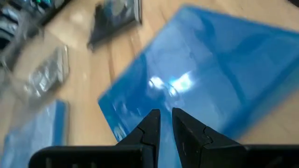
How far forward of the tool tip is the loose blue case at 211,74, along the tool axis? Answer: Around 3.5 centimetres forward.
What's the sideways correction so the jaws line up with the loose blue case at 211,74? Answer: Approximately 4.4 centimetres right.
